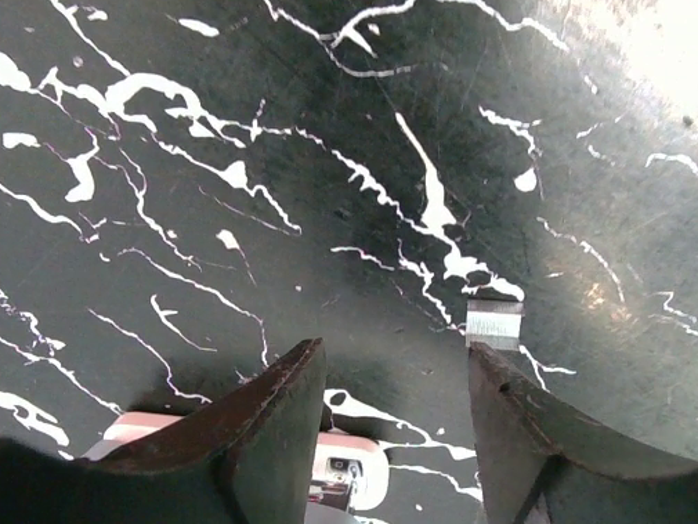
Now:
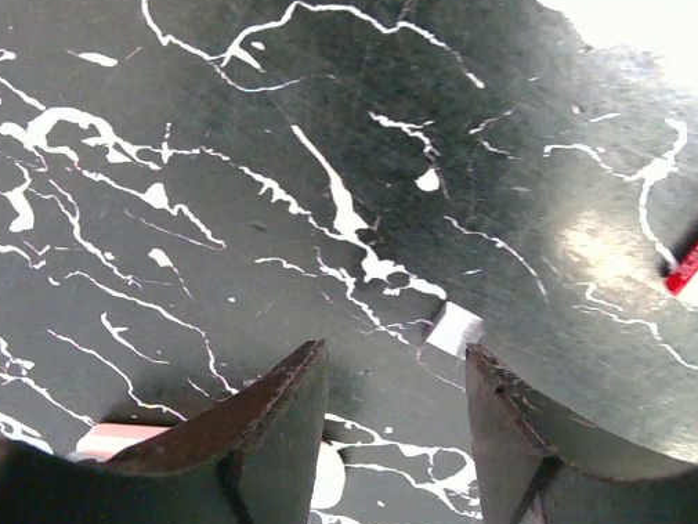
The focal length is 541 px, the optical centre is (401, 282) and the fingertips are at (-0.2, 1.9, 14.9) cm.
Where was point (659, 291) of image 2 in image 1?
out of view
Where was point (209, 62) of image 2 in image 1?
[319, 41]
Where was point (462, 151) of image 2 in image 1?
[565, 153]
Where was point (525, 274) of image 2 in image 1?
[607, 280]
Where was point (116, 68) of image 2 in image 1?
[217, 38]
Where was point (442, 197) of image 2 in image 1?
[538, 197]
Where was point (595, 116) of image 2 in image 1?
out of view
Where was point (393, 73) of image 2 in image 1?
[509, 70]
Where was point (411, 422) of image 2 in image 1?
[465, 424]
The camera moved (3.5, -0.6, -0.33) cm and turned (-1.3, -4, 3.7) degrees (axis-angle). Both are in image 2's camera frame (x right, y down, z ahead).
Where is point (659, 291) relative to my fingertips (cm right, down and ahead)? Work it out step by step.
In image 1: out of view, so can't triangulate
Depth ≈ 15.1 cm
Right of the camera = (x − centre x) × depth ÷ focal length = (659 − 401) × 15.1 ÷ 541 = 7.2 cm
Down from the camera = (y − centre y) × depth ÷ focal length = (291 − 282) × 15.1 ÷ 541 = 0.3 cm
Offset = (right, down, depth) − fingertips = (7.2, 0.3, 15.1) − (-0.2, 1.9, 14.9) = (7.4, -1.6, 0.2) cm
Between the fingers? no
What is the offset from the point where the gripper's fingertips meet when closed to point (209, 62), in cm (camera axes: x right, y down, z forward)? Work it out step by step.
In image 1: (319, 41)
Lens distortion: small
Without the rotation = (319, 41) rotated by (1.3, 4, -3.7) degrees = (341, 33)
Disparity in x = 341 − 209 = 132 px
Pixels from centre = 341 − 401 = -60 px
Depth = (focal length × move right − pixels from centre × move ahead) ÷ disparity = (541 × 3.5 − (-60) × (-0.33)) ÷ 132 = (1893.5 − 19.8) ÷ 132 = 1873.7 ÷ 132 = 14.2 cm
Right of the camera = (x − centre x) × depth ÷ focal length = (209 − 401) × 14.2 ÷ 541 = -5.0 cm
Down from the camera = (y − centre y) × depth ÷ focal length = (62 − 282) × 14.2 ÷ 541 = -5.8 cm
Offset = (right, down, depth) − fingertips = (-5.0, -5.8, 14.2) − (-0.2, 1.9, 14.9) = (-4.8, -7.7, -0.7) cm
Between the fingers? no
